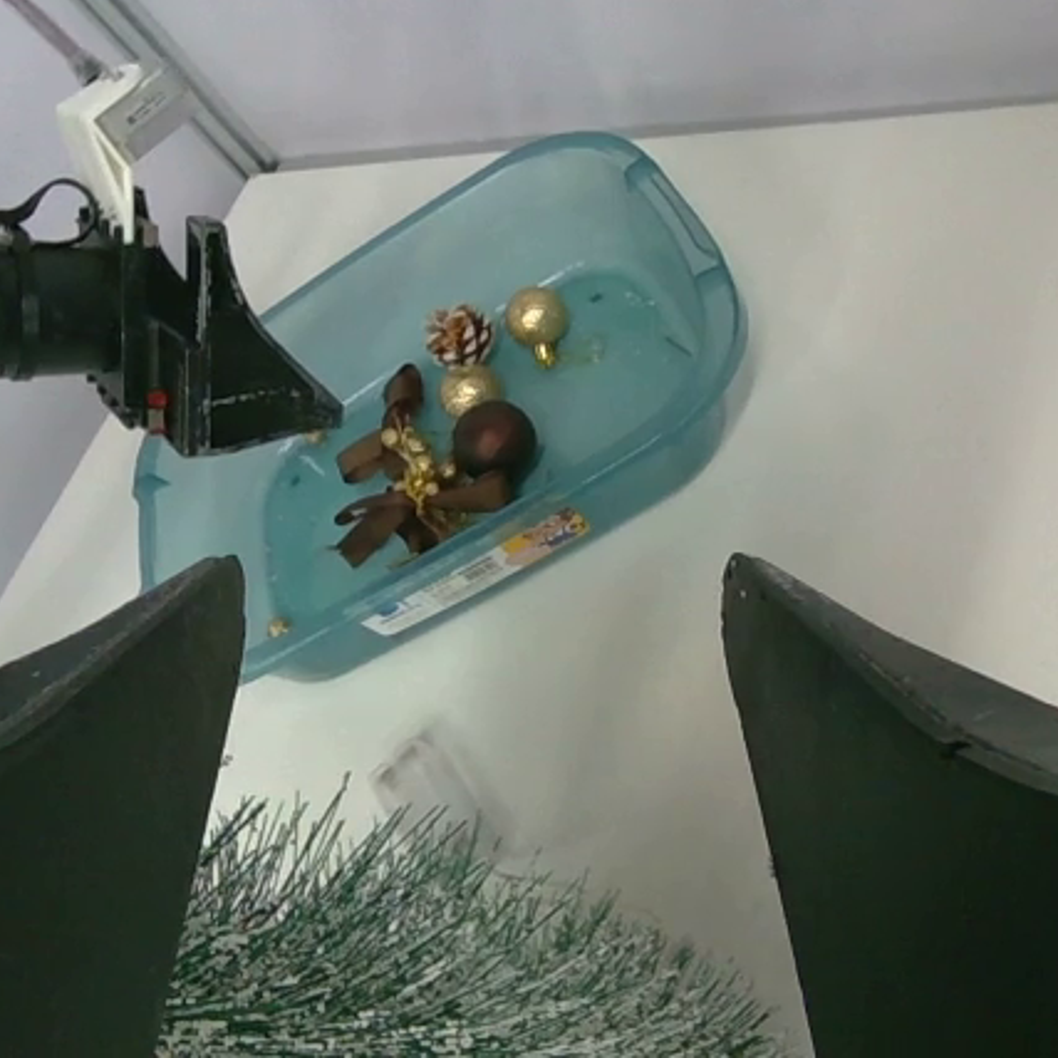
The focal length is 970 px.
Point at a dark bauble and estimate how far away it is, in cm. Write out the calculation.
Location: (494, 437)
Opposite edges: (452, 436), (536, 441)
Size in the image = √((536 − 452)² + (441 − 436)²) = 84 px
True size ≈ 4.8 cm
Depth = focal length × true size ÷ size in the image = 970 × 4.8 ÷ 84 = 55.4 cm
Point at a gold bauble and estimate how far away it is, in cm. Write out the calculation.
Location: (533, 315)
Opposite edges: (513, 296), (559, 337)
Size in the image = √((559 − 513)² + (337 − 296)²) = 62 px
True size ≈ 3.8 cm
Depth = focal length × true size ÷ size in the image = 970 × 3.8 ÷ 62 = 59.5 cm
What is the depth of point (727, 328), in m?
0.443
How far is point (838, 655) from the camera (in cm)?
10.1
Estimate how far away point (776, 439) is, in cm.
49.3
